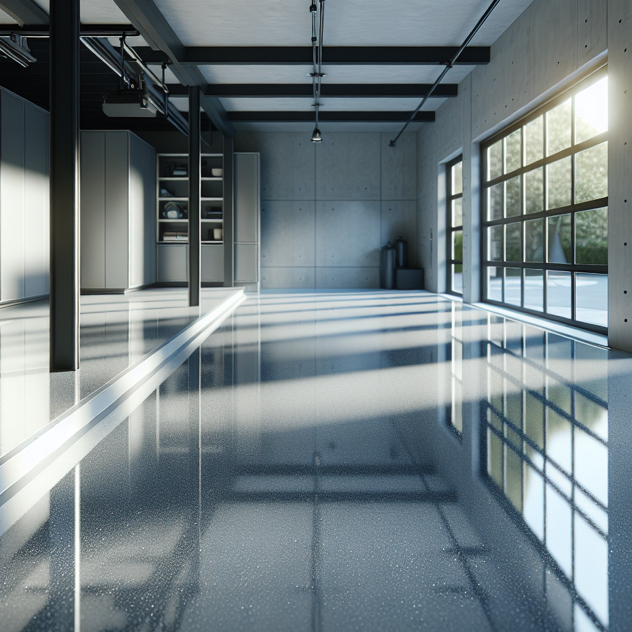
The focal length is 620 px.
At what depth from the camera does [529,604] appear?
1.41 meters

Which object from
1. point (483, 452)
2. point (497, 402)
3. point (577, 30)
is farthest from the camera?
point (577, 30)

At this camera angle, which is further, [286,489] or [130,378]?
[130,378]

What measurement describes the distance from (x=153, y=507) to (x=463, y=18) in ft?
24.2

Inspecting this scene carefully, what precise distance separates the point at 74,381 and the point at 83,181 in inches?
333

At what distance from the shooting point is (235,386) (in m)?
3.87

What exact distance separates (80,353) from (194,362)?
83cm

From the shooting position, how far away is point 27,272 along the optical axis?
28.7ft

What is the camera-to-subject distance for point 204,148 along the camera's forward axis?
13.5 meters

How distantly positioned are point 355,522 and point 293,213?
13046 mm

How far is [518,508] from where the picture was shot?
6.41 ft

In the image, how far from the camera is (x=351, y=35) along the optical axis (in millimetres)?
8142

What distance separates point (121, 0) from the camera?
6091 millimetres

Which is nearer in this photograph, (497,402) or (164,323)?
(497,402)

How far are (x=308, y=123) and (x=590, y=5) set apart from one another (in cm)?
814

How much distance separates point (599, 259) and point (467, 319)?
6.58 feet

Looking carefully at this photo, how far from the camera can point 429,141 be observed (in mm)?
12966

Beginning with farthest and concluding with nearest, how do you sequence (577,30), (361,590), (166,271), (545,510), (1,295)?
(166,271)
(1,295)
(577,30)
(545,510)
(361,590)

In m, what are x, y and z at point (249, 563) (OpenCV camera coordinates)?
(-0.17, 0.64, 1.61)

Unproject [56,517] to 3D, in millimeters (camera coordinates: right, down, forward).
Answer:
(-797, 618, 1899)

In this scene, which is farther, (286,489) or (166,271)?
(166,271)

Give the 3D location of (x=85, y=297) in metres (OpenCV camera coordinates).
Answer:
(-3.95, -0.32, 10.56)

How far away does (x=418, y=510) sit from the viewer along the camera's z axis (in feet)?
6.43
